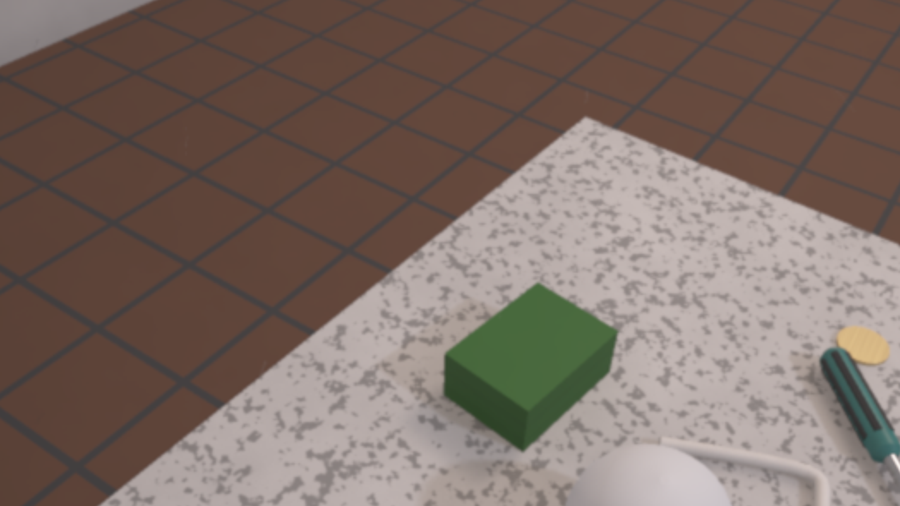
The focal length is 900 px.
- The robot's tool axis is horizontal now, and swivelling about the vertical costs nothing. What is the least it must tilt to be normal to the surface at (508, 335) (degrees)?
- 90 degrees
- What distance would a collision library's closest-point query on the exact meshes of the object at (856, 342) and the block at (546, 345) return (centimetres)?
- 10.7 cm
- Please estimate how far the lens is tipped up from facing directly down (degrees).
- 50 degrees
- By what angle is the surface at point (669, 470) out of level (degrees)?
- 10 degrees
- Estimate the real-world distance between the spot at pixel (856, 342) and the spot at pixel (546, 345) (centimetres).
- 14.9 cm
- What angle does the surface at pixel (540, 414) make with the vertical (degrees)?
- 1 degree
